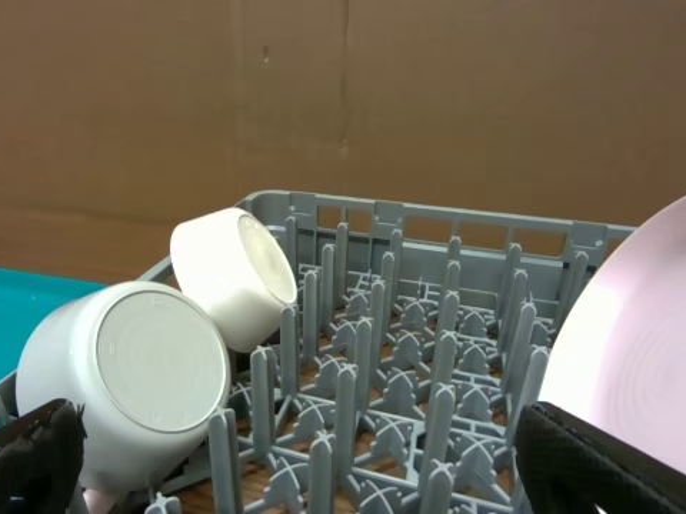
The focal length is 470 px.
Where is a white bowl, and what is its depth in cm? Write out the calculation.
Location: (123, 351)
Endpoints: (64, 306), (190, 452)
Size in the image = √((190 − 64)² + (452 − 306)²) = 193 px
Actual size ≈ 10.4 cm
Distance = focal length × actual size ÷ size in the image = 470 × 10.4 ÷ 193 = 25.3 cm
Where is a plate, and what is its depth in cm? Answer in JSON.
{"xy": [653, 369], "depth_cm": 24.6}
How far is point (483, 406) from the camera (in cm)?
33.3
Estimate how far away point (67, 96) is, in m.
0.69
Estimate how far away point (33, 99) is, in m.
0.71
